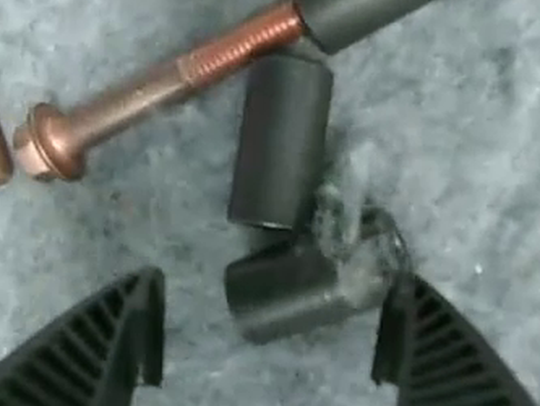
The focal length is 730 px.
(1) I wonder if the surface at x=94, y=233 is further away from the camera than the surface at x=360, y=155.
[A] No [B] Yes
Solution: B
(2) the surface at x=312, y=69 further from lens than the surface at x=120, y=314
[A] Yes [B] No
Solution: A
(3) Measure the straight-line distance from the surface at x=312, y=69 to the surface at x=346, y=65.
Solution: 0.8 cm.
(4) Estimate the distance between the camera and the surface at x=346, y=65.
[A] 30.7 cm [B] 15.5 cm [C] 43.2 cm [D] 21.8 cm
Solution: B
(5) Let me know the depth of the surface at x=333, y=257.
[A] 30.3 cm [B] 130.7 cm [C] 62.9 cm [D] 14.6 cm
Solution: D
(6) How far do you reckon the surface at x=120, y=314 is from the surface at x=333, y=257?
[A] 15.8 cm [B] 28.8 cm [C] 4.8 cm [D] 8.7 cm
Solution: C
